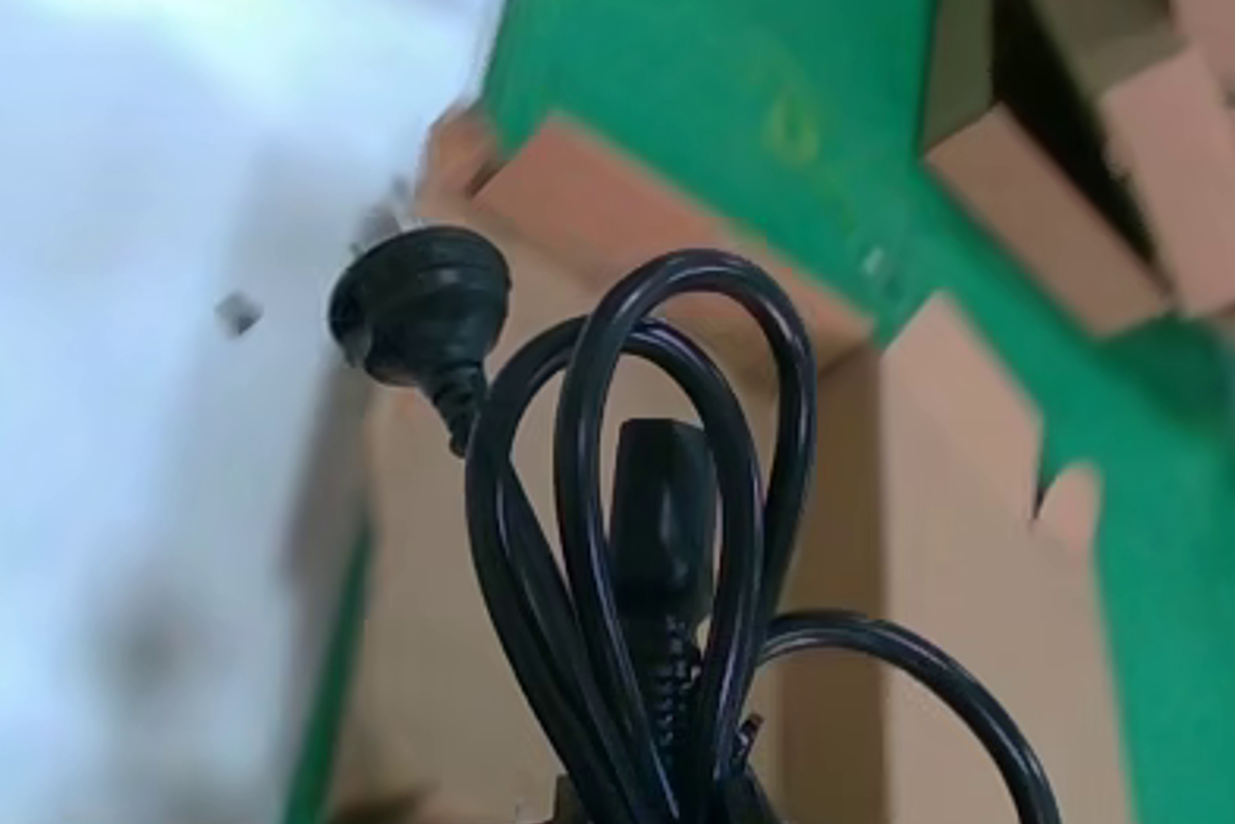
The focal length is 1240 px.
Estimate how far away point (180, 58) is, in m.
0.432
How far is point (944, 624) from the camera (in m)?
0.485
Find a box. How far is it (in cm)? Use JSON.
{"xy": [1010, 139], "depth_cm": 69.4}
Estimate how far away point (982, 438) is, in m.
0.583
